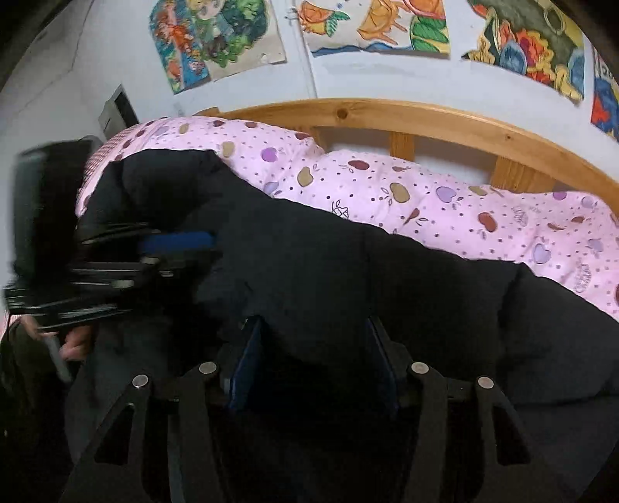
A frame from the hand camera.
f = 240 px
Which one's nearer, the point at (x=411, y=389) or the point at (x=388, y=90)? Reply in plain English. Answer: That's the point at (x=411, y=389).
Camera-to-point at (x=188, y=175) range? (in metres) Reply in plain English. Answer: 0.190 metres, roughly.
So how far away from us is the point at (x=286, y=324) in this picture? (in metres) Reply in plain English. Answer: Around 0.109 metres.
